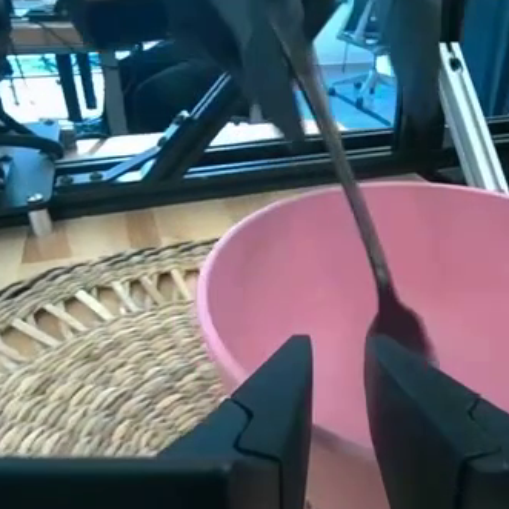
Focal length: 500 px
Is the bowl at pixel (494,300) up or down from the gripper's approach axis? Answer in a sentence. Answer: The gripper should go down.
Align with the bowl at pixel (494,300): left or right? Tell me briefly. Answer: Hmm, right.
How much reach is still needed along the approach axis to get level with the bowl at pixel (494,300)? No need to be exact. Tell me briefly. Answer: The bowl at pixel (494,300): 89 mm.
